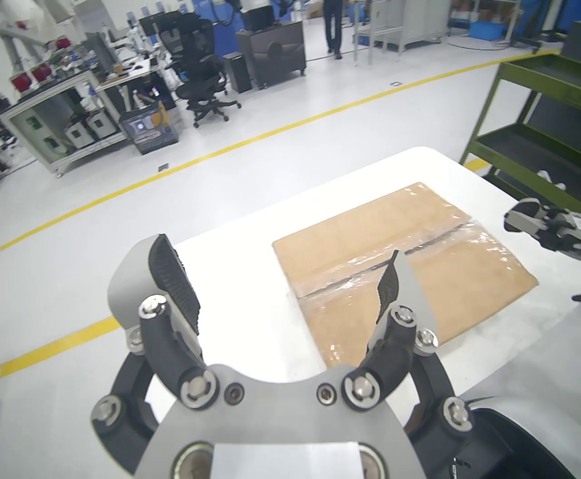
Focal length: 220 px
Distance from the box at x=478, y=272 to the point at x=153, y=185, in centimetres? Approximately 236.3 centimetres
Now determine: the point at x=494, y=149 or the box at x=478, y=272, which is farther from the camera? The point at x=494, y=149
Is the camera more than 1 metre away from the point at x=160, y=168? Yes
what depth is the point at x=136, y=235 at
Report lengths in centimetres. Approximately 163.3 centimetres
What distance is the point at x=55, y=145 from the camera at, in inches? Approximately 93.4 inches
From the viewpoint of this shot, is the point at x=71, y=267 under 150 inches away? Yes
